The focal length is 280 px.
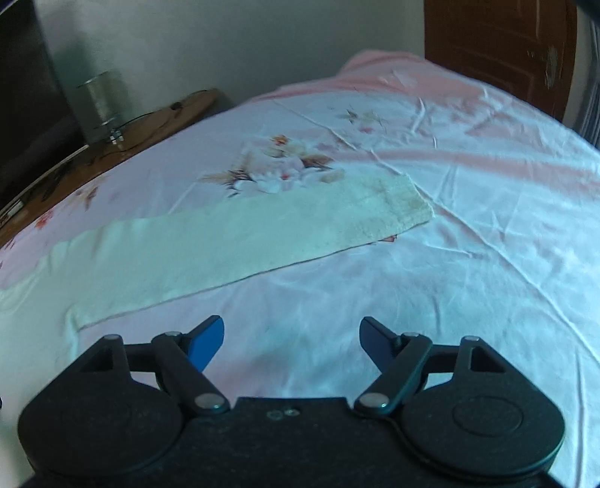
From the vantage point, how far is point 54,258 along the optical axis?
0.957 feet

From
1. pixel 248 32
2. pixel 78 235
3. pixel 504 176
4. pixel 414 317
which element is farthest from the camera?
pixel 248 32

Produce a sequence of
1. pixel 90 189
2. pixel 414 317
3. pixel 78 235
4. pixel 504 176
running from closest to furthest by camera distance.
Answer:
pixel 414 317, pixel 504 176, pixel 78 235, pixel 90 189

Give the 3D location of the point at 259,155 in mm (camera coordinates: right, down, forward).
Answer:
(-47, -136, 362)

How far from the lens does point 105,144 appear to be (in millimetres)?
829

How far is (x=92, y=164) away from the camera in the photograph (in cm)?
73.1

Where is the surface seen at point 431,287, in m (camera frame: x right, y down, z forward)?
(0.107, 0.025, 0.199)

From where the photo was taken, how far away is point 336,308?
203 mm

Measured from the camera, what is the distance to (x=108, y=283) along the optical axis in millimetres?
254

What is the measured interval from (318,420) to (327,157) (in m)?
0.327

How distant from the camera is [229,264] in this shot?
0.815 ft

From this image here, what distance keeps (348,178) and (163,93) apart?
103.0 cm

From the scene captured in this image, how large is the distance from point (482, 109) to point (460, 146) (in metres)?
0.149

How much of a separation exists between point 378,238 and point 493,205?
146 millimetres

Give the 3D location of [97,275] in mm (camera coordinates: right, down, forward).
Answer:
(-228, 23, 265)

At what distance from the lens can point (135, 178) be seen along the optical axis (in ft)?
1.307

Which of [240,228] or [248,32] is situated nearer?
[240,228]

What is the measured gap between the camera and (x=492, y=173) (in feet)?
0.896

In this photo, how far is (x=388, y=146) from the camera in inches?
13.13

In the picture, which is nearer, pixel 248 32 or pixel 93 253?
pixel 93 253

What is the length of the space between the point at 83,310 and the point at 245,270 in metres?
0.188

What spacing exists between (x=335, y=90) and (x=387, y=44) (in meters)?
1.068

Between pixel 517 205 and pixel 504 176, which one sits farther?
pixel 504 176
